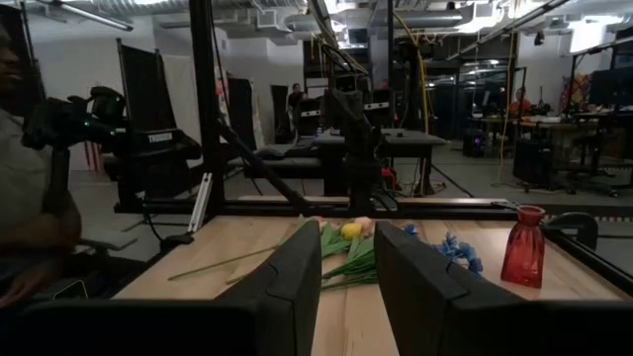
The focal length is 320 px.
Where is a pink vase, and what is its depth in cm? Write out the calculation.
Location: (521, 271)
Opposite edges: (520, 283), (535, 207)
Size in pixels = √((535 − 520)² + (283 − 207)²) = 77 px
Physical size ≈ 11.5 cm
Distance from the camera = focal length × physical size / size in pixels = 320 × 11.5 / 77 = 47.8 cm
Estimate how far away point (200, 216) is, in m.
0.72
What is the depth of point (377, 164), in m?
0.74
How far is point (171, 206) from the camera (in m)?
0.83
